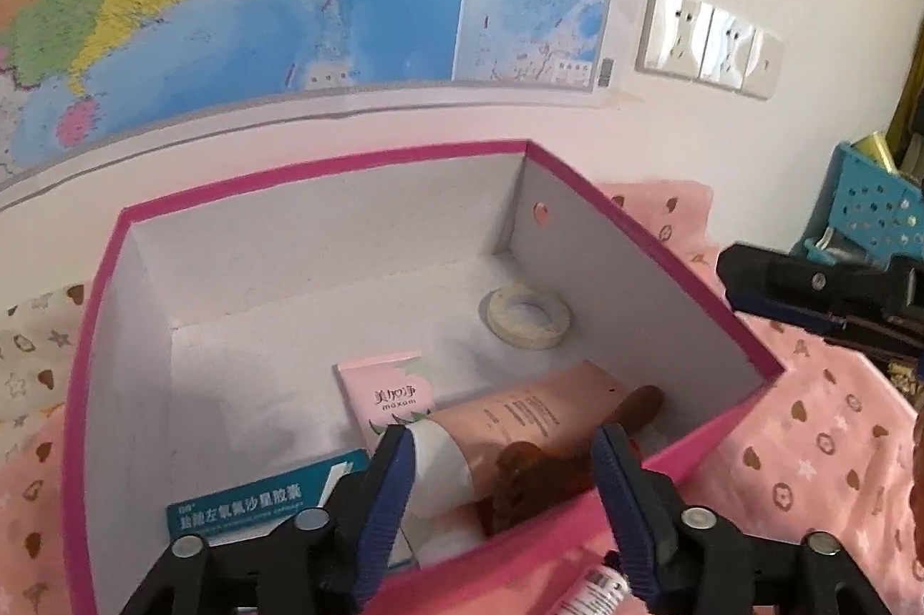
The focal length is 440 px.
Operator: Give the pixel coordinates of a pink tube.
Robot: (539, 412)
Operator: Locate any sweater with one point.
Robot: Not in this picture.
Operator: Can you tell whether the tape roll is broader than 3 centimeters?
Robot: Yep.
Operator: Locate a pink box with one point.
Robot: (645, 276)
